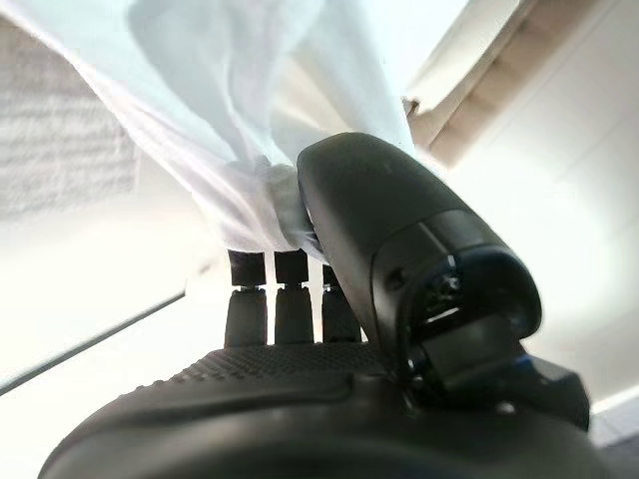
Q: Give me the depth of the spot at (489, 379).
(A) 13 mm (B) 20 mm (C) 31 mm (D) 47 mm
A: (D)
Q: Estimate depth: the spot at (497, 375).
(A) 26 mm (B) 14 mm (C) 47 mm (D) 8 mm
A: (C)
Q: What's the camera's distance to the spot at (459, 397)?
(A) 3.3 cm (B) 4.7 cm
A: (B)
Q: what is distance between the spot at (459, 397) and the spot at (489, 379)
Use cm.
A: 0.5 cm
